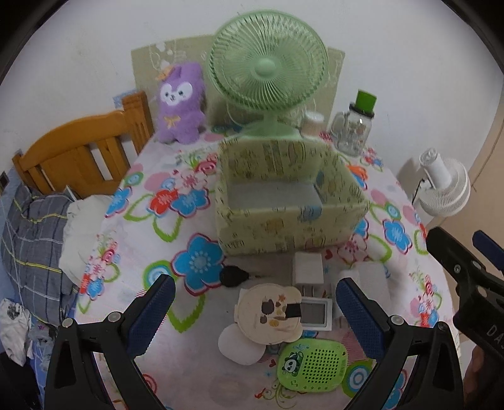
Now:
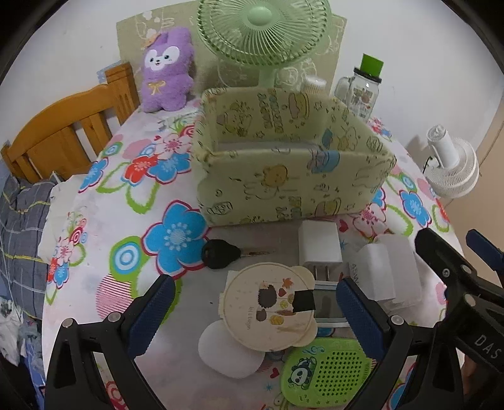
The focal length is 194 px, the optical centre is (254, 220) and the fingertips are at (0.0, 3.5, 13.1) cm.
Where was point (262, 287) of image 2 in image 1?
[264, 300]
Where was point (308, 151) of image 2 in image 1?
[298, 208]
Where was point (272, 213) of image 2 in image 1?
[272, 247]
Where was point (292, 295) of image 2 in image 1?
[285, 307]
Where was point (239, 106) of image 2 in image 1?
[247, 154]
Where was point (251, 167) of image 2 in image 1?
[258, 220]
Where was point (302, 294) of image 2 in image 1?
[292, 306]
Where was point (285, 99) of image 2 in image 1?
[286, 148]
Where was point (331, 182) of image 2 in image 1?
[316, 225]
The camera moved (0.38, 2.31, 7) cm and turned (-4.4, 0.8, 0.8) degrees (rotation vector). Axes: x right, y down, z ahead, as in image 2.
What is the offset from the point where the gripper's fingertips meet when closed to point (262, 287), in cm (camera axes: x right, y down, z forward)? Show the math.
In image 1: (264, 300)
Lens distortion: small
With the camera's turn undone = (264, 300) rotated by (4.4, -0.8, -0.8) degrees = (262, 283)
Disparity in y = 283 - 287 = -4 px, too small to triangulate
Estimated depth ≈ 15.2 cm
Right of the camera ≈ 0.7 cm
Down from the camera ≈ 5.4 cm
Offset = (right, down, depth) - fingertips = (0.7, 5.4, 15.2) - (0.0, 3.5, 13.1) = (0.7, 1.9, 2.1) cm
Between the fingers? no
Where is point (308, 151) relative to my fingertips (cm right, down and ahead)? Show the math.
In image 1: (298, 208)
Lens distortion: too large to triangulate
Estimated depth ≈ 13.7 cm
Right of the camera ≈ 4.1 cm
Down from the camera ≈ -5.2 cm
Offset = (right, down, depth) - fingertips = (4.1, -5.2, 13.7) - (0.0, 3.5, 13.1) = (4.1, -8.7, 0.6) cm
Between the fingers? no
